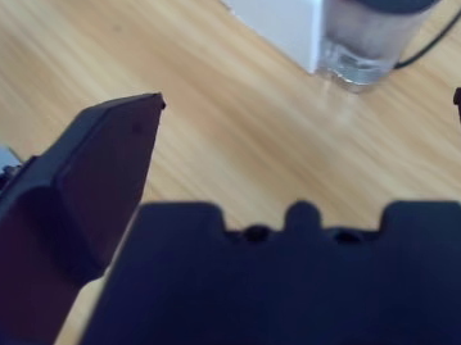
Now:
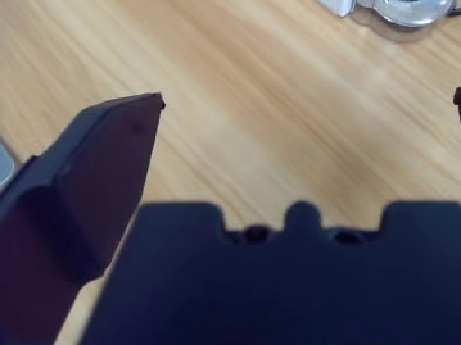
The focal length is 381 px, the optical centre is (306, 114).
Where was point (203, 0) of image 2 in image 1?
[198, 63]
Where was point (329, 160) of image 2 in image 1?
[304, 192]
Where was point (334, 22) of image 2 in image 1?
[304, 77]
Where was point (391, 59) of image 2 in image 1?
[349, 107]
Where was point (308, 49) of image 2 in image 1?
[285, 101]
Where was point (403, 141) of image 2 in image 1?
[360, 173]
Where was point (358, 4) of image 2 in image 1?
[322, 67]
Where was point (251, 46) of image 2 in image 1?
[239, 102]
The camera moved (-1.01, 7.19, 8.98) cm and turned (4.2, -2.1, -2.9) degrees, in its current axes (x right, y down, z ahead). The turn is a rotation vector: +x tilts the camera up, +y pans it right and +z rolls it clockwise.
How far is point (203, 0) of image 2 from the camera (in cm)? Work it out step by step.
Match in image 1: (198, 63)
Lens distortion: small
With the camera's turn undone = (198, 63) rotated by (-4.2, 2.1, 2.9) degrees = (216, 87)
Shift in y = 87 - 0 = 87 px
Pixels from centre = 87 - 114 = -27 px
Depth = (focal length * move down - pixels from centre * move ahead) / shift = (381 * 7.19 - (-27) * 8.98) / 87 = (2739.39 - (-242.46)) / 87 = 2981.85 / 87 = 34.3 cm
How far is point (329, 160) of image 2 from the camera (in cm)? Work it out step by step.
Match in image 1: (304, 192)
Lens distortion: small
With the camera's turn undone = (304, 192) rotated by (-4.2, 2.1, 2.9) degrees = (313, 222)
Shift in y = 222 - 160 = 62 px
Pixels from centre = 222 - 114 = 108 px
Depth = (focal length * move down - pixels from centre * move ahead) / shift = (381 * 7.19 - 108 * 8.98) / 62 = (2739.39 - 969.84) / 62 = 1769.55 / 62 = 28.5 cm
